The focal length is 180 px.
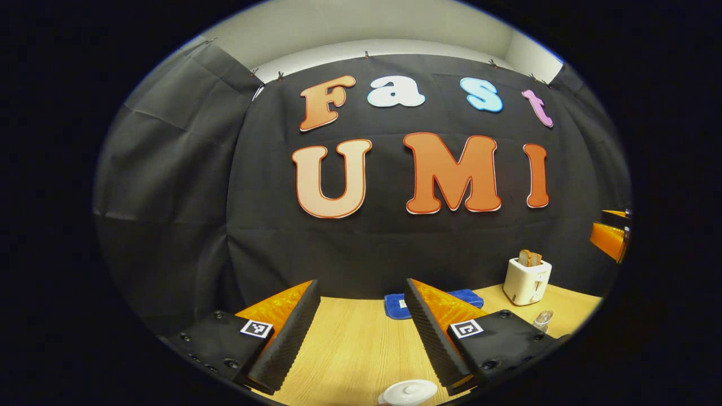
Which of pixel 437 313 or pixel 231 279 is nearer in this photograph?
pixel 437 313

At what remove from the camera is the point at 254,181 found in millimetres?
651

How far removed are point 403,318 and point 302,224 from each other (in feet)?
1.742

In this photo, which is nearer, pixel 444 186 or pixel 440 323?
pixel 440 323

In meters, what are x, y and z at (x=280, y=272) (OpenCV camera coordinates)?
(-0.336, 0.311, 0.659)

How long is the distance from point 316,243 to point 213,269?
1.525 feet

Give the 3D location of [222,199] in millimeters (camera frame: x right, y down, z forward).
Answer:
(-576, -35, 592)

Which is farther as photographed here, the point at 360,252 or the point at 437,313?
the point at 360,252

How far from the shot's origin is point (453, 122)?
22.35 inches

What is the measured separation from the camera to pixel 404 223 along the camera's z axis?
60.5 cm

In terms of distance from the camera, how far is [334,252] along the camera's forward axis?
0.646 m

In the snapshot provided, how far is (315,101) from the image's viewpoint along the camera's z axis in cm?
67.8

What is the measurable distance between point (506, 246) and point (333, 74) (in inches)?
46.27

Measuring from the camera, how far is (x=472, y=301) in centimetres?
43.7

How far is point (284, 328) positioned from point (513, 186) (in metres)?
0.751

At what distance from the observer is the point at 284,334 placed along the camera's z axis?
6.4 centimetres

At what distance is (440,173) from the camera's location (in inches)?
22.52
